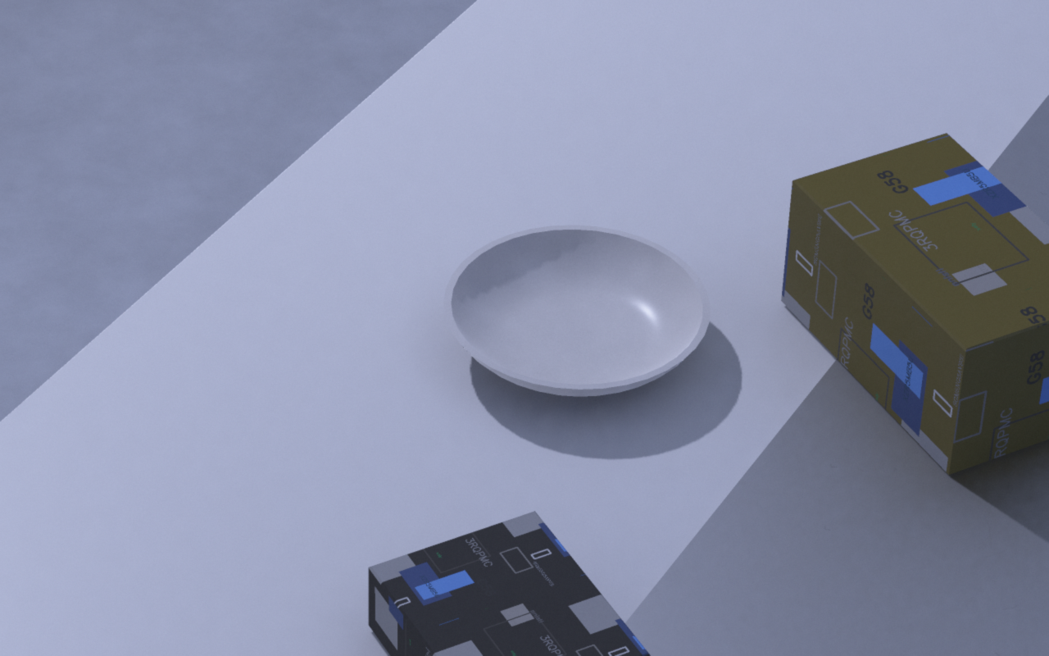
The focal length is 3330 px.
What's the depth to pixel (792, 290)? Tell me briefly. Estimated at 1.33 meters.
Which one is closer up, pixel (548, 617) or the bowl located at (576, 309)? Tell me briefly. Pixel (548, 617) is closer to the camera.
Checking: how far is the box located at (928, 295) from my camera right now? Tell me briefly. 1.25 meters or so.
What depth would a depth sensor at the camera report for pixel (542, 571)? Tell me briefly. Around 1.17 meters.
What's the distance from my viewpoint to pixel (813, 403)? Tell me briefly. About 1.30 meters from the camera.
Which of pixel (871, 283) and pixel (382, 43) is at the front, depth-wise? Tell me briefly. Pixel (871, 283) is nearer.
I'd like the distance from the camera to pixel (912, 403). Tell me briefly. I'd estimate 1.27 meters.
